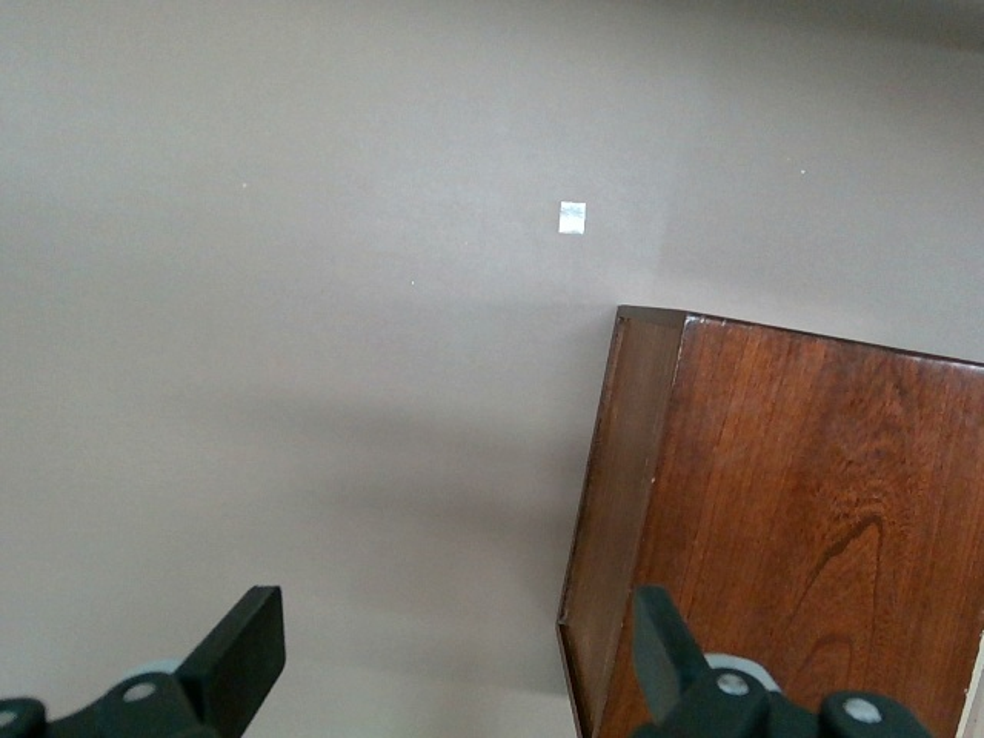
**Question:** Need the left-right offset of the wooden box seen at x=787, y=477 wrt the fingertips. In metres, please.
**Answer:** Should be 0.204 metres right.

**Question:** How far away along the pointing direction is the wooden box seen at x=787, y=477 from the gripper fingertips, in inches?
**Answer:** The wooden box seen at x=787, y=477 is 9.1 inches ahead.

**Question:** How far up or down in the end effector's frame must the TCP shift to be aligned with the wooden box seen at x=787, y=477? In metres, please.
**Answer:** The gripper should go 0.026 metres down.

